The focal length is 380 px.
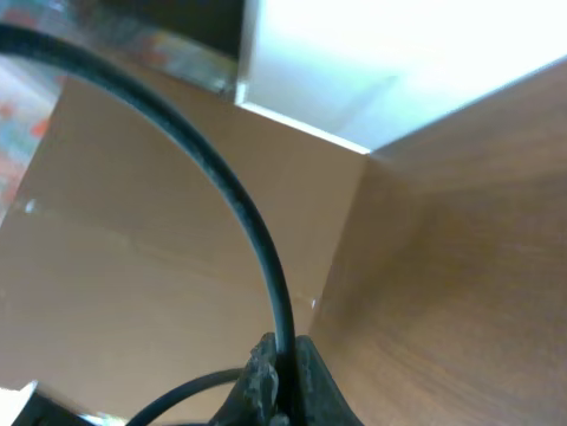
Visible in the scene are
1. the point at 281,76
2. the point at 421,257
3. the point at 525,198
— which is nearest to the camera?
the point at 525,198

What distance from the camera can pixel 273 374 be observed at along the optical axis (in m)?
0.072

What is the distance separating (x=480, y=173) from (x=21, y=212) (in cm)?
94.8

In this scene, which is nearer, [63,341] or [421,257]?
[421,257]

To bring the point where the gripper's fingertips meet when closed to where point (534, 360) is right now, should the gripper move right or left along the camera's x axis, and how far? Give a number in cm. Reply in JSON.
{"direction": "right", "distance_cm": 22.5}

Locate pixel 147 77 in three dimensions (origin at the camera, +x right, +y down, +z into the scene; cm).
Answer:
(-33.7, -33.6, 95.4)

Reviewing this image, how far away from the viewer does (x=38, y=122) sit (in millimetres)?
2363

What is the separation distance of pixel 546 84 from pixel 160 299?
85.2 cm

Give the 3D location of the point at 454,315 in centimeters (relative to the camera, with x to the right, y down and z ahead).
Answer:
(21.1, 12.6, 46.7)

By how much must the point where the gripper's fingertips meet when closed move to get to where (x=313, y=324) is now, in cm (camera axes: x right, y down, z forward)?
(7.5, 24.6, 87.2)

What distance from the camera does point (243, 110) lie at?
0.984m

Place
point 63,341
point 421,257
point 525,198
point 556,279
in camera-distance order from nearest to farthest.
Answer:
1. point 556,279
2. point 525,198
3. point 421,257
4. point 63,341

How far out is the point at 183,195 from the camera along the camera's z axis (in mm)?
946

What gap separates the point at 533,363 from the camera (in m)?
0.340

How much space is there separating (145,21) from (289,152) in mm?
489

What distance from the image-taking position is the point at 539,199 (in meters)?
0.399

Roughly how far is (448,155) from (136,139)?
0.709 meters

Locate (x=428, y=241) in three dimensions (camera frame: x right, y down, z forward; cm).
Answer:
(22.2, 4.4, 58.2)

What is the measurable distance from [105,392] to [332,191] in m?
0.726

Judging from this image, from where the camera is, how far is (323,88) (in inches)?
27.71

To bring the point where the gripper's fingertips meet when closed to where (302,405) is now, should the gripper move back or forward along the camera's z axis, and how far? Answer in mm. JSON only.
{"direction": "back", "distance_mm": 33}

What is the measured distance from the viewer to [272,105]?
0.898 m

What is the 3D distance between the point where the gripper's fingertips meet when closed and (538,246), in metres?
0.383

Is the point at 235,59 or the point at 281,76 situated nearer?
the point at 281,76

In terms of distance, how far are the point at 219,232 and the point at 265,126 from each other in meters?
0.296

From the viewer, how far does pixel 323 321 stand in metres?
0.910

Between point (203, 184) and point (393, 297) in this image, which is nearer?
point (393, 297)
